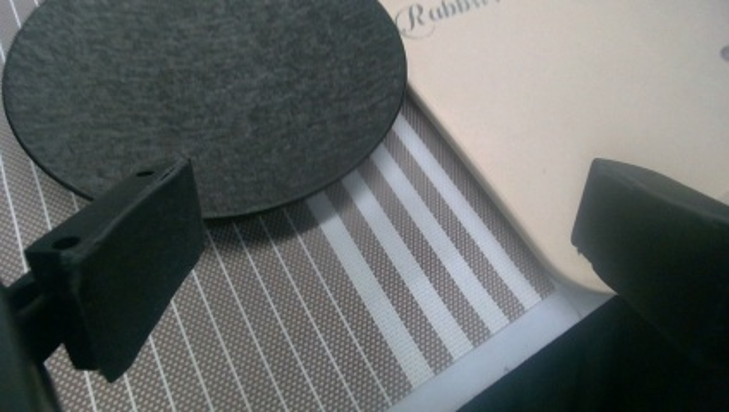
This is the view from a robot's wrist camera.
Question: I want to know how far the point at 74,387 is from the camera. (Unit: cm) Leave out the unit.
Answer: 14.7

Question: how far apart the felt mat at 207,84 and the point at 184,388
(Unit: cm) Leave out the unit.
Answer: 15.8

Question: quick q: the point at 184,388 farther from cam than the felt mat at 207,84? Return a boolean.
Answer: False

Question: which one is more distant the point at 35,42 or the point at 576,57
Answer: point at 576,57

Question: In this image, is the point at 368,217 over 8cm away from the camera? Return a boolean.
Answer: True

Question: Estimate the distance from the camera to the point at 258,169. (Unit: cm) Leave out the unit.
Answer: 18.4

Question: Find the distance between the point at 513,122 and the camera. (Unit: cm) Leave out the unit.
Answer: 23.1

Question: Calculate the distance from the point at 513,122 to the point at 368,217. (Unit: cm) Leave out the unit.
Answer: 11.3

